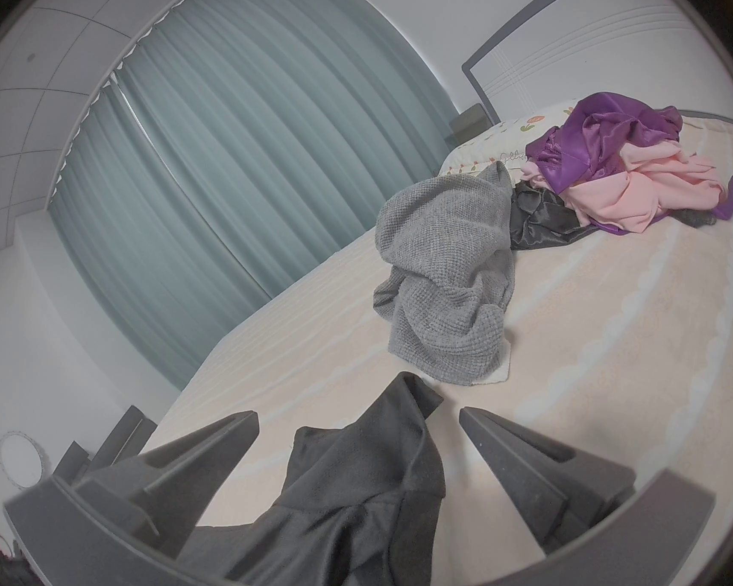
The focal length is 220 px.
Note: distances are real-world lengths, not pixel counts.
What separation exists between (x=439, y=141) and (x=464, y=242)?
146.3 cm

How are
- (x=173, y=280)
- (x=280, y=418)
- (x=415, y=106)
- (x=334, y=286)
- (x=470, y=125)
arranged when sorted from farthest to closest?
(x=173, y=280)
(x=415, y=106)
(x=470, y=125)
(x=334, y=286)
(x=280, y=418)

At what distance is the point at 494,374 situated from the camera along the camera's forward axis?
0.448 feet

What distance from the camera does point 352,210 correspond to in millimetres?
1292

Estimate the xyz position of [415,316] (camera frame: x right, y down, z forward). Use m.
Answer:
(0.037, 0.017, 0.162)

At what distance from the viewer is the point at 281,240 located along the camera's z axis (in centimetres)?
131.3

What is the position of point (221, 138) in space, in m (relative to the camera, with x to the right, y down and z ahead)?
(-0.865, -0.958, 1.025)

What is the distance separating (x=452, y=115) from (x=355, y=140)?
0.655m

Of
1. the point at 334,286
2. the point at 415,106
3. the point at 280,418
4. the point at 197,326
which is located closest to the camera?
the point at 280,418

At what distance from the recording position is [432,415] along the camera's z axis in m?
0.143

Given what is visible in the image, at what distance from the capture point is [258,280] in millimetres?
1384

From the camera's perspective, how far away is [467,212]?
0.663ft

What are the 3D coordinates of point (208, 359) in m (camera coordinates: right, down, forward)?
(-0.801, 0.331, 0.935)

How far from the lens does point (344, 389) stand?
0.727 ft

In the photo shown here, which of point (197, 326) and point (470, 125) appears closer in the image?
point (470, 125)

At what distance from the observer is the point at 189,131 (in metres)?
0.960

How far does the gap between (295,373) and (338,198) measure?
1.173 m

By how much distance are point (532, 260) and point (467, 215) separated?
9.2 cm

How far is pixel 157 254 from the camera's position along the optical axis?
122.1 centimetres

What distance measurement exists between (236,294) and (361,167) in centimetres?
117.6

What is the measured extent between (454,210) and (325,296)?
40.0 centimetres

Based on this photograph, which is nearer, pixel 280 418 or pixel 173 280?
pixel 280 418

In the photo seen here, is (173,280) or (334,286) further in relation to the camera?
(173,280)
